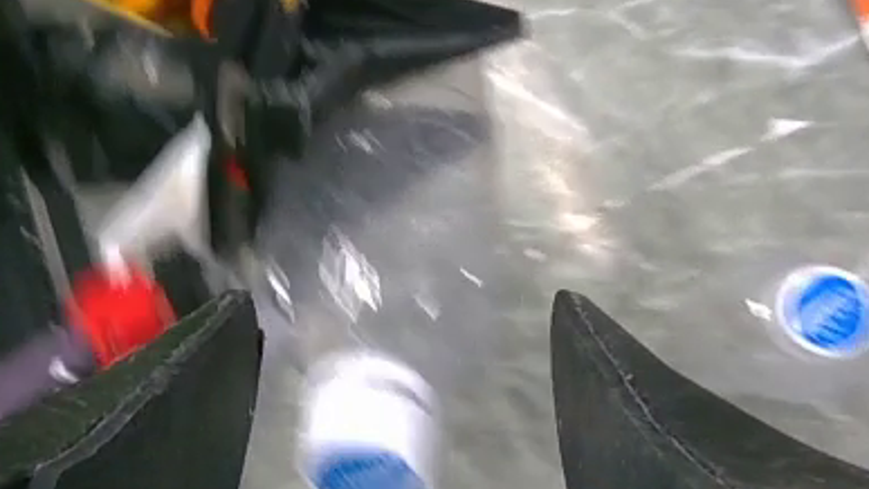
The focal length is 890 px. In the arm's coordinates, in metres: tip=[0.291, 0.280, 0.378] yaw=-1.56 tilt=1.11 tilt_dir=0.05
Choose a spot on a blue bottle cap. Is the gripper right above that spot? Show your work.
Blue bottle cap: pixel (827, 308)
Spot straight below the gripper: (485, 384)
Error right in the image ≈ 0.120 m
Error up in the image ≈ 0.017 m
Image right, in the arm's axes = (cos(yaw), sin(yaw)) = (cos(-1.56), sin(-1.56)) = (0.011, -1.000)
Image up, in the arm's axes = (-sin(yaw), cos(yaw)) = (1.000, 0.011)
Move = error right × image right + error up × image up = 0.120 × (0.011, -1.000) + 0.017 × (1.000, 0.011) = (0.018, -0.120) m
Goal = tip + move = (0.291, 0.280) + (0.018, -0.120) = (0.309, 0.160) m
Distance to move = √(0.018² + (-0.120)²) = 0.121 m
Lined up (within 0.02 m)? 0.121 ≥ 0.02, so no
